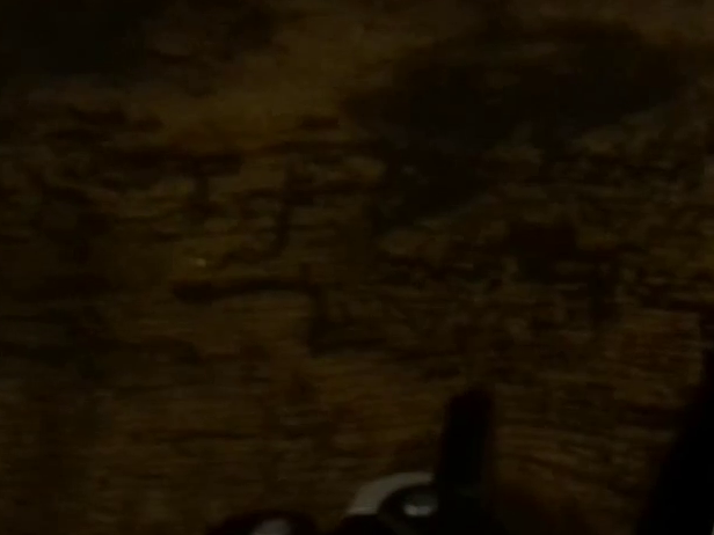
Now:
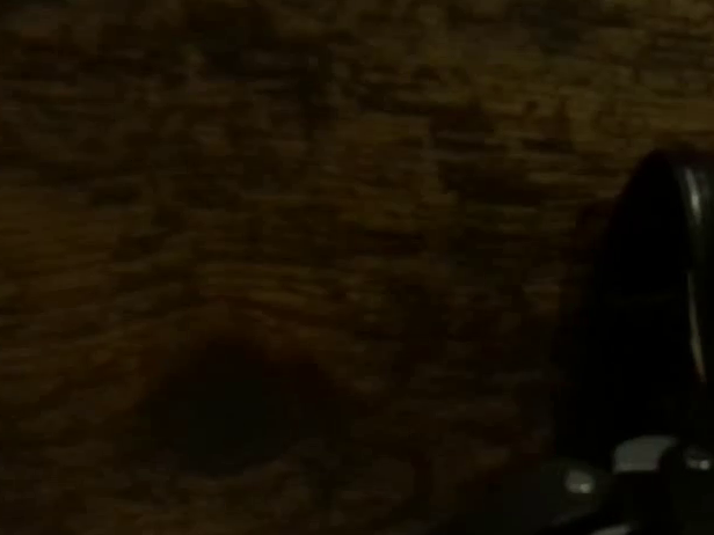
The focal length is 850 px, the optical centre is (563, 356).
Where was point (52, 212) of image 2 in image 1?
[395, 383]
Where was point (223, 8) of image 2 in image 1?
[538, 228]
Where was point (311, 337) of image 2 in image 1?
[579, 491]
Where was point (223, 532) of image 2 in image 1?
out of view
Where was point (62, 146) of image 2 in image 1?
[407, 334]
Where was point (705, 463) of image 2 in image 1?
on the gripper
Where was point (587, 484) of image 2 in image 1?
on the gripper
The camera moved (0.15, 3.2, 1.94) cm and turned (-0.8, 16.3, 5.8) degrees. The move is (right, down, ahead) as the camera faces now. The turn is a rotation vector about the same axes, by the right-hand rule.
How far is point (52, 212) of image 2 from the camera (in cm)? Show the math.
Same point in image 1: (395, 383)
Lens distortion: small
Corrected for the turn = (395, 383) rotated by (0.8, -16.3, -5.8) degrees = (125, 405)
Disparity in y = 405 - 212 = 193 px
Pixels from centre = 405 - 356 = 49 px
Depth = (focal length · move down - pixels from centre · move ahead) / disparity = (850 · 3.2 - 49 · 1.94) / 193 = (2720 - 95.06) / 193 = 2624.94 / 193 = 13.6 cm
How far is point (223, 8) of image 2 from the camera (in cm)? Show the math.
Same point in image 1: (538, 228)
Lens distortion: small
Corrected for the turn = (538, 228) rotated by (0.8, -16.3, -5.8) degrees = (273, 225)
Disparity in y = 225 - 8 = 217 px
Pixels from centre = 225 - 356 = -131 px
Depth = (focal length · move down - pixels from centre · move ahead) / disparity = (850 · 3.2 - (-131) · 1.94) / 217 = (2720 - (-254.14)) / 217 = 2974.14 / 217 = 13.7 cm
